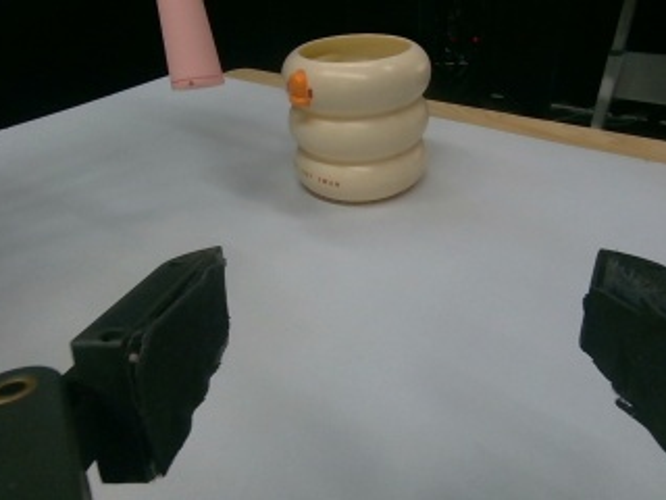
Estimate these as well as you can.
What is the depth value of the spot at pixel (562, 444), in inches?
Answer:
7 inches, roughly.
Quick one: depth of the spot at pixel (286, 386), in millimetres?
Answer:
That's 210 millimetres.
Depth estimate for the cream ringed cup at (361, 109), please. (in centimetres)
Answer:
Its depth is about 28 centimetres.
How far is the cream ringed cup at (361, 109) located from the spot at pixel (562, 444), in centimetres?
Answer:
About 21 centimetres.
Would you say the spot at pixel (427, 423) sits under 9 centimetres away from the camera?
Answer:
No.
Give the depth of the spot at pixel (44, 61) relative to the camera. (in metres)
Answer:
Its depth is about 0.76 metres.
